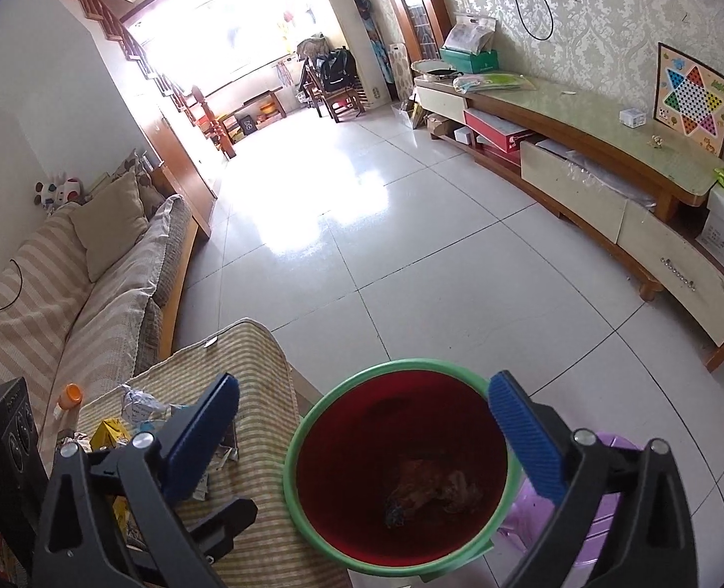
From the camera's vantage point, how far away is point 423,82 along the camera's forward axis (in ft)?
4.391

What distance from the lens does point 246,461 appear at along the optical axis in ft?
0.964

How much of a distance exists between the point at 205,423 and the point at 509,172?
4.384 ft

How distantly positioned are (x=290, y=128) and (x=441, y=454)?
3.492m

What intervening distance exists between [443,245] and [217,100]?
4068 mm

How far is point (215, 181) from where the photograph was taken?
2.437m

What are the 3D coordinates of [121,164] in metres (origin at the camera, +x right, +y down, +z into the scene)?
(-1.371, -0.724, 1.240)

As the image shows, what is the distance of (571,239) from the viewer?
87.8 cm

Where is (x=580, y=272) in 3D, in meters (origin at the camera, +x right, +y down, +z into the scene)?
(0.681, -0.062, 0.788)

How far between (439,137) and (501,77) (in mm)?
608

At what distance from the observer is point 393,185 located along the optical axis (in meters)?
1.451

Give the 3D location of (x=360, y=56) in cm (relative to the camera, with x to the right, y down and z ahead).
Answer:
(-2.1, -214.9, 218.2)

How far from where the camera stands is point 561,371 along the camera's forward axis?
2.109ft

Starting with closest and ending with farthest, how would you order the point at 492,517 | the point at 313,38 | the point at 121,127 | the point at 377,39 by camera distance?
the point at 492,517, the point at 121,127, the point at 377,39, the point at 313,38

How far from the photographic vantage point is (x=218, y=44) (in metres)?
2.697

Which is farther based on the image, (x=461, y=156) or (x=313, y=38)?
(x=313, y=38)

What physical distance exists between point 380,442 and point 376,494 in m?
0.090

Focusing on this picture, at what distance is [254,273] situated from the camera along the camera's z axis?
1.350m

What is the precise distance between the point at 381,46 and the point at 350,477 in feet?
10.215

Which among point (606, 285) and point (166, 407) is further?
point (606, 285)

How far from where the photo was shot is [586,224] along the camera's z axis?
0.801 m

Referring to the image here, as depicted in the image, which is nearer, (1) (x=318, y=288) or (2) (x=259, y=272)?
(1) (x=318, y=288)

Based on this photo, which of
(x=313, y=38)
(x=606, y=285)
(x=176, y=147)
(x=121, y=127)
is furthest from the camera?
(x=313, y=38)
